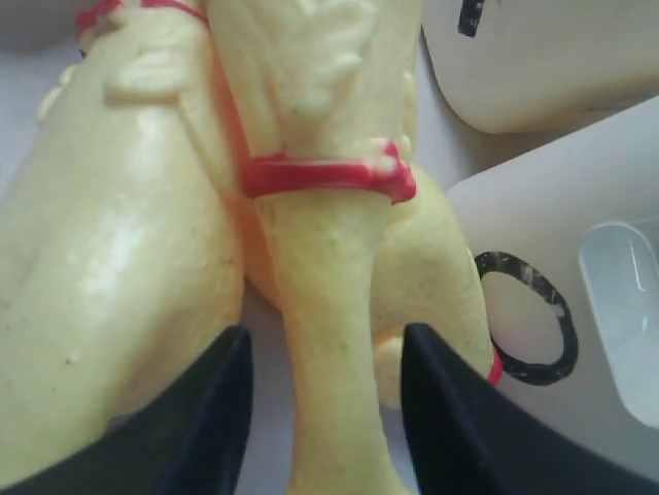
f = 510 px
<question>How far away from the fingertips is the red collar at (x=88, y=18), in cm?</question>
<answer>14.0</answer>
